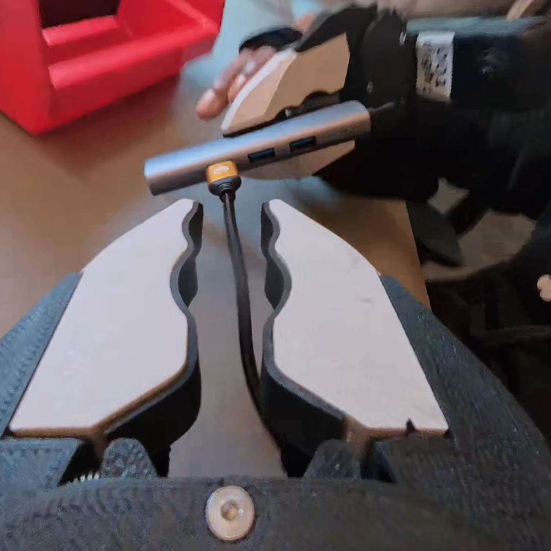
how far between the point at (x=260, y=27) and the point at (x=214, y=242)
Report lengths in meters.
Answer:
0.409 m.
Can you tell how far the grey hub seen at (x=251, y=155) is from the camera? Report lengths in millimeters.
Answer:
190 mm.
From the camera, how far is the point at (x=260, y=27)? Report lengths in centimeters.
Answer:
53.2 cm.
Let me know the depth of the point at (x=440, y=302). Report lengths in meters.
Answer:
0.371 m.
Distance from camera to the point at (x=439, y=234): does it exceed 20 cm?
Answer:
Yes.
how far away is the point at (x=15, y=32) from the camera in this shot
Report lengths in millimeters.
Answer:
193 mm.
